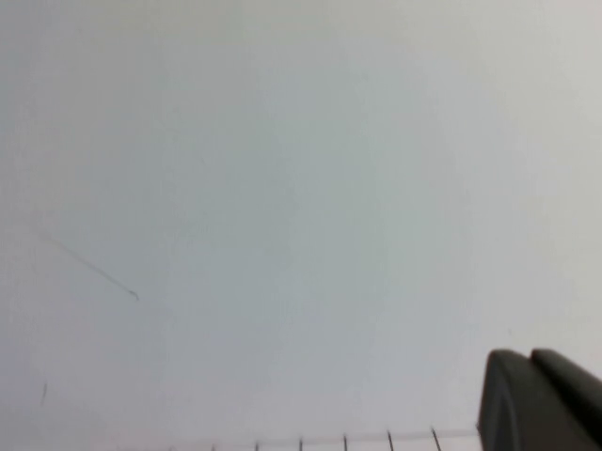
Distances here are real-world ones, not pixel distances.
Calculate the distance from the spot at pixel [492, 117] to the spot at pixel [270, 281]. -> roughly 10.2 in
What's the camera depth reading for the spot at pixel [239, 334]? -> roughly 23.2 in
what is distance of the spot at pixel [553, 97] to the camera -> roughly 19.9 in
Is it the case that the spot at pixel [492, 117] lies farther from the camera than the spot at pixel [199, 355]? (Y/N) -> N
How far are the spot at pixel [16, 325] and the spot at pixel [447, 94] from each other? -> roughly 18.8 in
